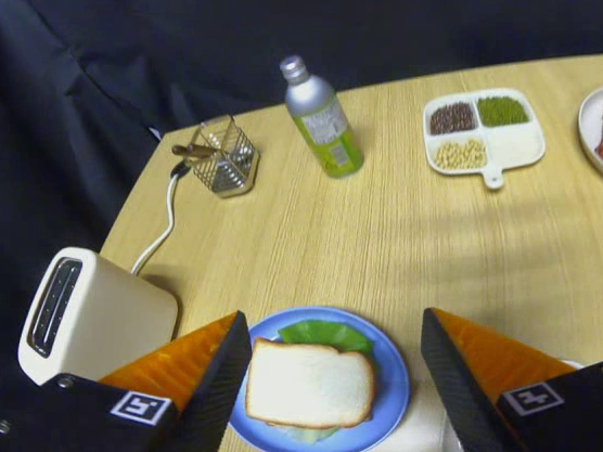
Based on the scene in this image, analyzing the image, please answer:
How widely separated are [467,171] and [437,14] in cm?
30.6

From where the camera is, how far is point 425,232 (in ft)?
1.325

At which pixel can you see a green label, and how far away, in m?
[337,155], 0.466 m

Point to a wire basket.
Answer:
(225, 155)

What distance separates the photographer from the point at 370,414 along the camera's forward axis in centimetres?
29.7

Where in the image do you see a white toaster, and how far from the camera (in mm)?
(93,315), 345 mm

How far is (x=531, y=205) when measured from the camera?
0.352 meters

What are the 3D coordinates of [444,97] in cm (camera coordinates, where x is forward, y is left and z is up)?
(50.4, -23.0, 23.4)

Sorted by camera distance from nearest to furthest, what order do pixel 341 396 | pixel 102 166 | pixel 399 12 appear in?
pixel 341 396, pixel 399 12, pixel 102 166

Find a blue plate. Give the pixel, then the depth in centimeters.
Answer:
(387, 409), 29.4 centimeters

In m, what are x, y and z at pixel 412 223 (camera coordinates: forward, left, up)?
(0.418, -0.134, 0.001)

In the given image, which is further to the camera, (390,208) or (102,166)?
(102,166)

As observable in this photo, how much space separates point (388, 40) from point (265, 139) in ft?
1.015

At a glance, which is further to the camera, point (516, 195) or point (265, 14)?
point (265, 14)

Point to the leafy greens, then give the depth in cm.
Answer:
(328, 333), 36.0 cm

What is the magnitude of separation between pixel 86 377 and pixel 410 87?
70.6 cm

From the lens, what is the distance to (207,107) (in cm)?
86.6

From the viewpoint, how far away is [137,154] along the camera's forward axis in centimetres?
102.7

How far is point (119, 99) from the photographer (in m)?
0.892

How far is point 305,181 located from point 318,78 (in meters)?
0.194

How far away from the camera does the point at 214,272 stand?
510 millimetres

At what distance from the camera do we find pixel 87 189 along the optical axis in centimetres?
94.1
